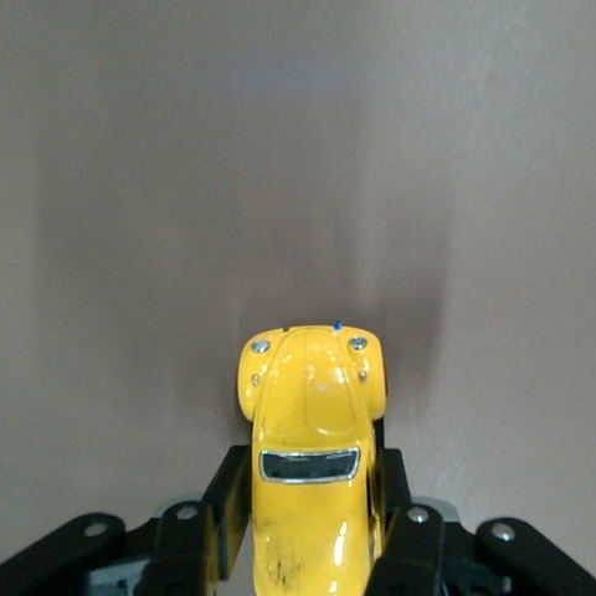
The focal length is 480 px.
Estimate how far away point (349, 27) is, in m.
0.16
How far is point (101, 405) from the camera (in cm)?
16.8
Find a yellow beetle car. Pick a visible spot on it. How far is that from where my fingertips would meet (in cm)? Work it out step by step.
Where the fingertips would meet: pixel (317, 474), depth: about 16.4 cm
Yellow beetle car: pixel (312, 381), depth: about 14.3 cm
Ahead = object depth - fingertip depth = 14.3 - 16.4 = -2.1 cm
Right of the fingertips: about 0.0 cm
Down from the fingertips: about -3.5 cm
Distance = sqrt(ahead^2 + right^2 + down^2) = sqrt((-2.1)^2 + 0.0^2 + (-3.5)^2) = 4.1 cm
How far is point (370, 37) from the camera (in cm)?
15.7
